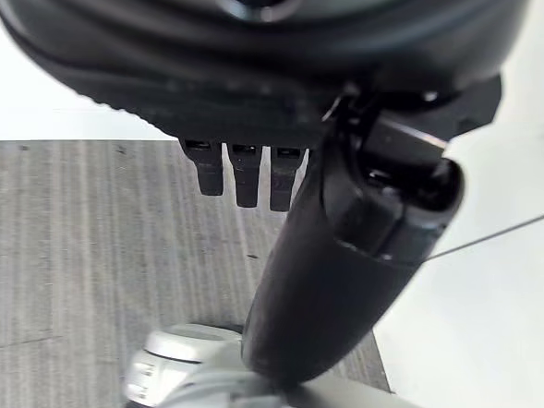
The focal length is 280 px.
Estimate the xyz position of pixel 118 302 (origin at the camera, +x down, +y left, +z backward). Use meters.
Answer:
(0.212, 0.328, -0.609)

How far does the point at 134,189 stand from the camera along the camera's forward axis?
0.717 meters

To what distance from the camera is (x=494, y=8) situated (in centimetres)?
3.8

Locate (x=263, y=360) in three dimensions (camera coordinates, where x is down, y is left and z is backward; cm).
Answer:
(5.1, 0.3, -8.8)

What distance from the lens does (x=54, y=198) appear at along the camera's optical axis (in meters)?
0.672

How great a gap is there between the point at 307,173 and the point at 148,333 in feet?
2.164

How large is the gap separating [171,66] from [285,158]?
77mm

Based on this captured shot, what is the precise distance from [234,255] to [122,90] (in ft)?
2.197

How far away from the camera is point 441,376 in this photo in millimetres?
511

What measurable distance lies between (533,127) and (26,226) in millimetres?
913

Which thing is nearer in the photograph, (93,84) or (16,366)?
(93,84)

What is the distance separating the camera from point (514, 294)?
36.1 centimetres

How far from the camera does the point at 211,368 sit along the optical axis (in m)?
0.111

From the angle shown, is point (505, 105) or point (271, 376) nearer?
point (271, 376)

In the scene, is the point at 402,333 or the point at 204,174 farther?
the point at 402,333

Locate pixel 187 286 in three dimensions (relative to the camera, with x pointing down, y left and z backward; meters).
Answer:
(0.192, 0.194, -0.649)

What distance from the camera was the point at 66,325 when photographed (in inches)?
22.63

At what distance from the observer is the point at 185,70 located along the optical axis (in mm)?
47

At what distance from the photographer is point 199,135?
3.14 inches

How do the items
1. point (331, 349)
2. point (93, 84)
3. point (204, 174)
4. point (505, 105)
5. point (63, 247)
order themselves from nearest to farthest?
point (93, 84) → point (331, 349) → point (204, 174) → point (505, 105) → point (63, 247)

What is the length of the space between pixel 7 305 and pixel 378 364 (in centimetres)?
81.8

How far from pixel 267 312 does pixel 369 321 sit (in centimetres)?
2.9

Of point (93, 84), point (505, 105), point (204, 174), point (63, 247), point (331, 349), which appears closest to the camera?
point (93, 84)
